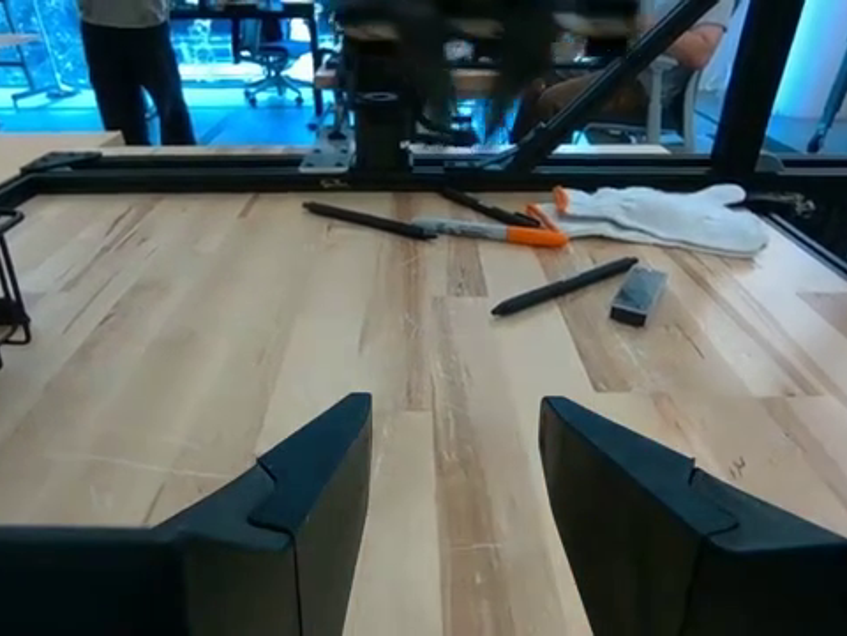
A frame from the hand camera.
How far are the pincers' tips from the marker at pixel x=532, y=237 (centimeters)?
~38.7 cm

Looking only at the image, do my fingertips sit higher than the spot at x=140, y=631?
yes

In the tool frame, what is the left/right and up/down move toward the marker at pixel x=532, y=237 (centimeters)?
right by 9.2 cm, down by 4.0 cm

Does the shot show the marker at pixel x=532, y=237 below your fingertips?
no

